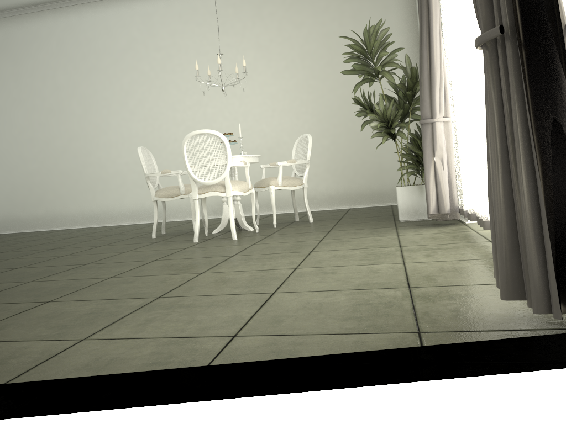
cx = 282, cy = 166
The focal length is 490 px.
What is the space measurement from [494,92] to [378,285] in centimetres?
106

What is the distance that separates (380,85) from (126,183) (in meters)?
4.49

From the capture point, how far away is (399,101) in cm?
529

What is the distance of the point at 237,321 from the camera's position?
187 centimetres

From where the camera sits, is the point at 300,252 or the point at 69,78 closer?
the point at 300,252

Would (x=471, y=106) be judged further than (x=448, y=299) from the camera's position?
Yes

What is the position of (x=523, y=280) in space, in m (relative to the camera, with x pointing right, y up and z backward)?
(0.78, -0.38, -1.59)

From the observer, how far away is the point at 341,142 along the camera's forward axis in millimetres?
7581

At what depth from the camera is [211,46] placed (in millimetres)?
8029

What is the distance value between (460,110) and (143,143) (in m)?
5.87

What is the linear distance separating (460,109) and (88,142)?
6764 millimetres

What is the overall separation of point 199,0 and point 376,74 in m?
4.27

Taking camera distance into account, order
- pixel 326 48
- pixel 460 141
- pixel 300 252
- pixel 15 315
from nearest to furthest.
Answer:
1. pixel 15 315
2. pixel 300 252
3. pixel 460 141
4. pixel 326 48

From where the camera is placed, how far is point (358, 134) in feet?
24.7

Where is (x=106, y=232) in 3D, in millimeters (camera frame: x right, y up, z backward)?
(-2485, -944, -6888)

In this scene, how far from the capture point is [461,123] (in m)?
3.61

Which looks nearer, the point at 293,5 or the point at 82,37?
the point at 293,5

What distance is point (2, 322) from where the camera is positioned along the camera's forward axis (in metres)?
2.18

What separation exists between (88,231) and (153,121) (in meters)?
2.06

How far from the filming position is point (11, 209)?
8.76 meters

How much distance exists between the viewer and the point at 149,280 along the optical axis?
9.44 feet

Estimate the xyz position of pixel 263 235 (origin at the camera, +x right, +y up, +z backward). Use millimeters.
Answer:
(-186, -681, -4772)

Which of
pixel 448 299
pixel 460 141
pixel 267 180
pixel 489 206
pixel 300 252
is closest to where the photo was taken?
pixel 489 206
